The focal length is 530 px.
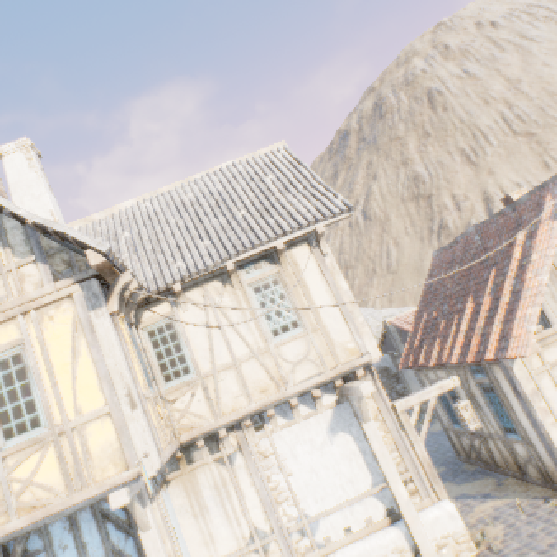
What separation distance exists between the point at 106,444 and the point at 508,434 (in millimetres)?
9932

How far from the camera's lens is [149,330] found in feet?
36.6

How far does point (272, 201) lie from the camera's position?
41.0 ft

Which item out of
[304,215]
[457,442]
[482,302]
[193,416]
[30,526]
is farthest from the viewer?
[457,442]

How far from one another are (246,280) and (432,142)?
2675 inches

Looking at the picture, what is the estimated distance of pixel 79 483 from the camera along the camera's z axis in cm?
762

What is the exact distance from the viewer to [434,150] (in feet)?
236

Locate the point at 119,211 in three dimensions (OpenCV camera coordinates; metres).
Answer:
(-4.28, -1.80, 13.52)

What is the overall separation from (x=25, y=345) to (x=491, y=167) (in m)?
63.2

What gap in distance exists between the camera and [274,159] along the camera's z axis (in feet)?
46.1

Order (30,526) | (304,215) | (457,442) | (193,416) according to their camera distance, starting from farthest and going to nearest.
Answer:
1. (457,442)
2. (304,215)
3. (193,416)
4. (30,526)

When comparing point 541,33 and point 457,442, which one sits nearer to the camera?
point 457,442

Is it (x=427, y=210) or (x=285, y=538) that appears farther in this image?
(x=427, y=210)

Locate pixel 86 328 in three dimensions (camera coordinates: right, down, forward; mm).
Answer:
(-2997, 760, 7971)

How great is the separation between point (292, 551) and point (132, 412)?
5289 mm

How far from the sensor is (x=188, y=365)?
11.1 metres

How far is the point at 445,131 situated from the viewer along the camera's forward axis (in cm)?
7277

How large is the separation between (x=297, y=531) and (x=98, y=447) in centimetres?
530

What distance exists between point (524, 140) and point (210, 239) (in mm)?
60433

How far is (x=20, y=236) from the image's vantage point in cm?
814

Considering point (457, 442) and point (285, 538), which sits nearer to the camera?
point (285, 538)

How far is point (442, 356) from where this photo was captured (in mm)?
15451

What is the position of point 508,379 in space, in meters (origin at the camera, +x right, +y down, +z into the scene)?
(4.86, 2.10, 12.51)
